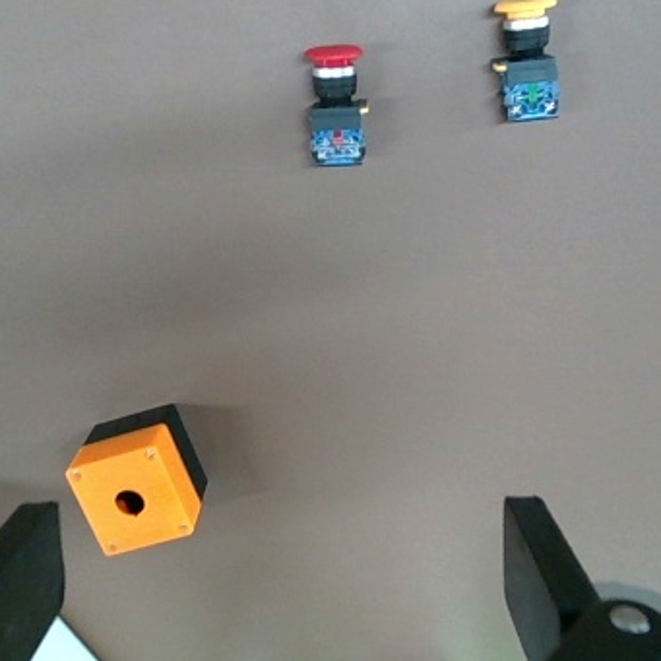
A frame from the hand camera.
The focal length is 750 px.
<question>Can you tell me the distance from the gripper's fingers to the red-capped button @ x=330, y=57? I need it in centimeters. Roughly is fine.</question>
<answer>Looks like 37 cm.</answer>
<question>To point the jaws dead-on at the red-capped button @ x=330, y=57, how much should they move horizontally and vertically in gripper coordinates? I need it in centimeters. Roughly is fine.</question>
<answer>Go 1 cm right and 14 cm up.</answer>
